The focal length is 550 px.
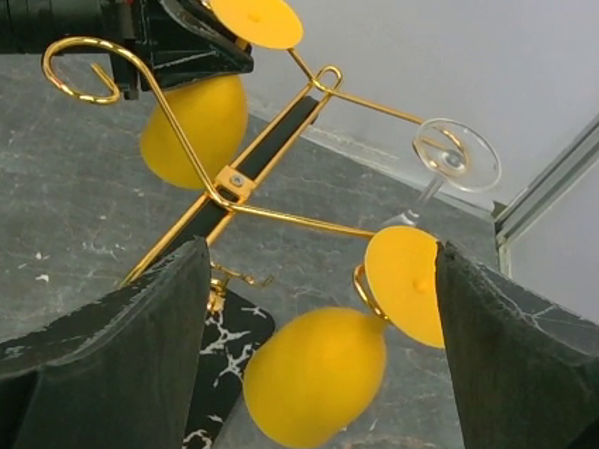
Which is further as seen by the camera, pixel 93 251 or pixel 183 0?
pixel 93 251

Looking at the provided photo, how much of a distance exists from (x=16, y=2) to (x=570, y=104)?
63.8 centimetres

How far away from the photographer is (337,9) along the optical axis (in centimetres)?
65.1

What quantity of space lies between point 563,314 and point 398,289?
7.72 inches

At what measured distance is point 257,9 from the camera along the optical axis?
0.401 meters

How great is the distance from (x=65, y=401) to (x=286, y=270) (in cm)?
56.1

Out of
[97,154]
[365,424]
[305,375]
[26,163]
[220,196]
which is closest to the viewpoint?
[220,196]

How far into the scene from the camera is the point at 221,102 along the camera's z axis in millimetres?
437

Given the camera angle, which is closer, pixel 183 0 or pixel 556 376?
pixel 556 376

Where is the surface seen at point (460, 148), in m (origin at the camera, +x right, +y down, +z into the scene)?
(0.120, -0.057, 0.404)

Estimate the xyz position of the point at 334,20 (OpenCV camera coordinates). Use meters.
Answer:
(0.043, -0.252, 0.662)

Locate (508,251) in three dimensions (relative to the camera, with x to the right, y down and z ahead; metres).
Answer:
(0.316, 0.040, 0.820)

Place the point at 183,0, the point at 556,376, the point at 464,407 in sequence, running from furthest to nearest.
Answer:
the point at 183,0
the point at 464,407
the point at 556,376

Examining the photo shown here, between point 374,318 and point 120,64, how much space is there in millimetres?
236

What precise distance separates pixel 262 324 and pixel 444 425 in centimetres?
22.0

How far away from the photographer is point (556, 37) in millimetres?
629

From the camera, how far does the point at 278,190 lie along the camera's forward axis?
701mm

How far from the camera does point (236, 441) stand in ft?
1.619

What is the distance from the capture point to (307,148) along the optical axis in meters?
0.771

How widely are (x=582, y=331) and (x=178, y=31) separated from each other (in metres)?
0.348

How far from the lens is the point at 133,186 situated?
2.052 ft

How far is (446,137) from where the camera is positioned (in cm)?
40.6

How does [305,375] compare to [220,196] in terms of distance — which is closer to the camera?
[220,196]
